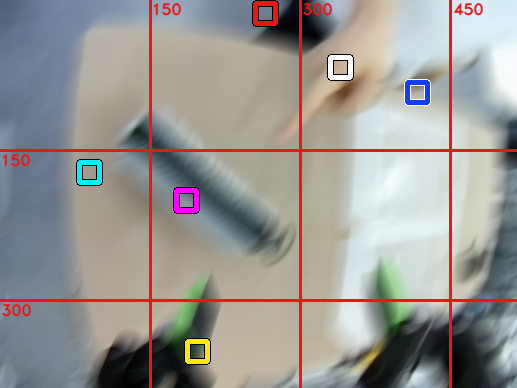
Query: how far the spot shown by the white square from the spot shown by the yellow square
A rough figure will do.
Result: 28cm
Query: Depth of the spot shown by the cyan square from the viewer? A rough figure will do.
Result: 33cm
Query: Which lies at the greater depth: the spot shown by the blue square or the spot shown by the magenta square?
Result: the spot shown by the blue square
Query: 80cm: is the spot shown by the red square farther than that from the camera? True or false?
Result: true
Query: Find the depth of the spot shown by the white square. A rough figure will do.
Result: 28cm
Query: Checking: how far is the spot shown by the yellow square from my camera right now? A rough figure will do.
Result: 11cm
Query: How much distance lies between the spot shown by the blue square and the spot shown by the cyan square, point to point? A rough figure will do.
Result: 63cm
